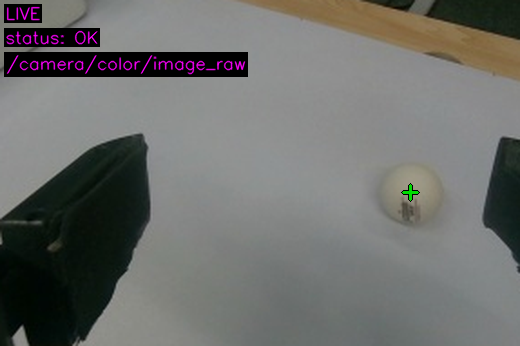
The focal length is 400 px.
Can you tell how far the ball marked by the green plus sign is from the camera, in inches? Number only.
9.7

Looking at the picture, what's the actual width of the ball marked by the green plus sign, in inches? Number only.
1.5

